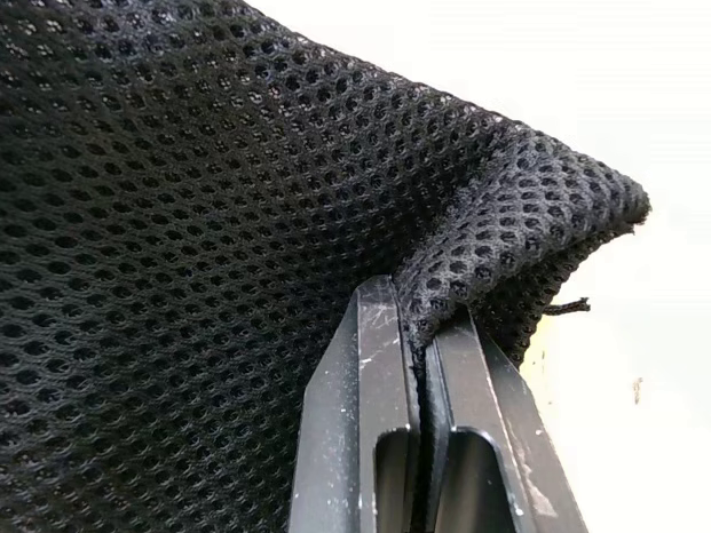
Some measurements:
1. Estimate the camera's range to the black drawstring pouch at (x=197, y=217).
3 in.
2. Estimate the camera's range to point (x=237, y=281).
3 in.
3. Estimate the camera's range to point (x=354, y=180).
3 in.
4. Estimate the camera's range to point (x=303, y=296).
4 in.
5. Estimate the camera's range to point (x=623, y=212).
3 in.
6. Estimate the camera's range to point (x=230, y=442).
3 in.
